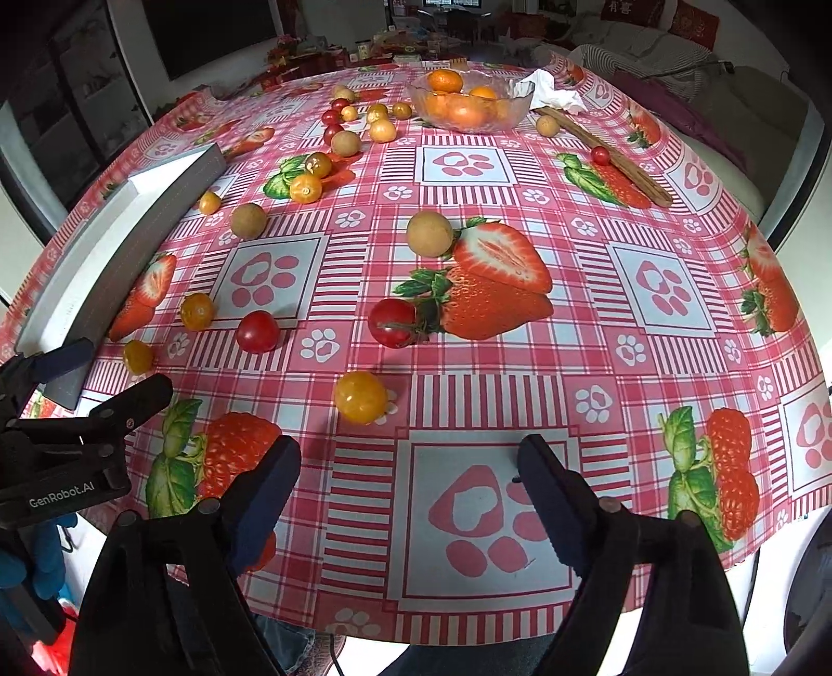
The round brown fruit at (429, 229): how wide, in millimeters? 24 millimeters
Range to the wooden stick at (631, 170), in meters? 0.206 meters
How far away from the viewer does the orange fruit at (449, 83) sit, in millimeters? 240 millimeters
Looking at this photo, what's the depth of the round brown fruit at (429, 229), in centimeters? 15.6 centimeters
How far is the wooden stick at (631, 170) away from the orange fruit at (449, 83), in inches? 7.9 inches
